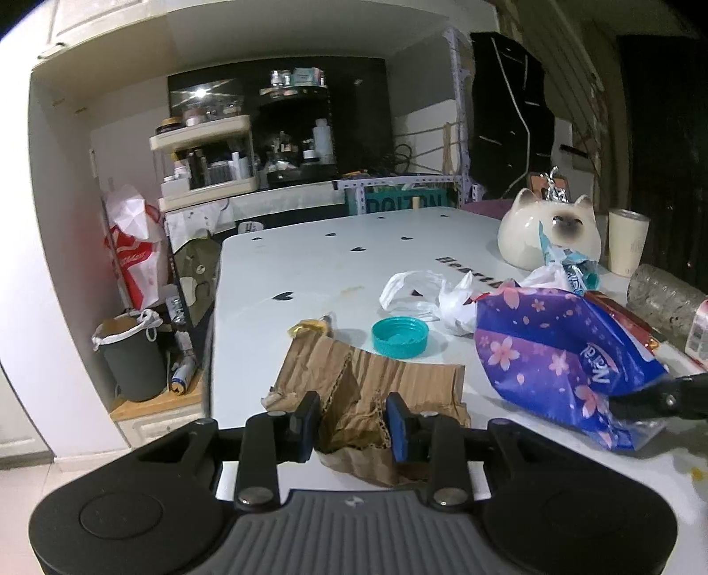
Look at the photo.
Query: Is there a white table in this image?
Result: Yes
Query: Does the photo show a teal bottle cap?
Result: Yes
Query: how far away is the spot at pixel (439, 139) from the camera in this shot
[m] Round it.
Result: 1.06 m
